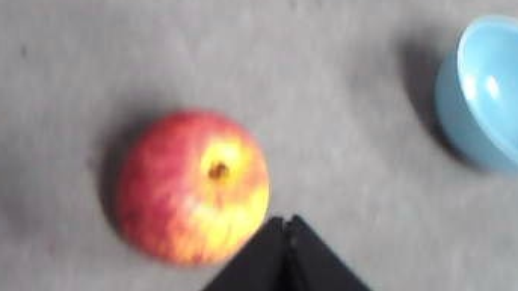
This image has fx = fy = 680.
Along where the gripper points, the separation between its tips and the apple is twenty centimetres.
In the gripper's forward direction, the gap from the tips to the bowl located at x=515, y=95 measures thirty-nine centimetres.
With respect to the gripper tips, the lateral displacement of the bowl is eighteen centimetres right.
